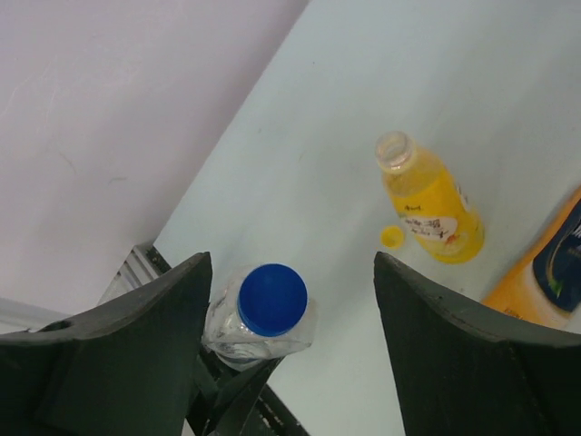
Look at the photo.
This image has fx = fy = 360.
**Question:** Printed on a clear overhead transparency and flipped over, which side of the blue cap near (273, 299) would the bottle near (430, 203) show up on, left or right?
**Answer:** Left

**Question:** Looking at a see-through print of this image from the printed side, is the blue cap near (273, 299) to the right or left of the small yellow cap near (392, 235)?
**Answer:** Left

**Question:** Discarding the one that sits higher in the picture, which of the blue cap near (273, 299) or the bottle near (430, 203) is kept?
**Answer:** The blue cap

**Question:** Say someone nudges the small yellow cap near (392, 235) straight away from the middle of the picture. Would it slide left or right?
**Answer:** Right

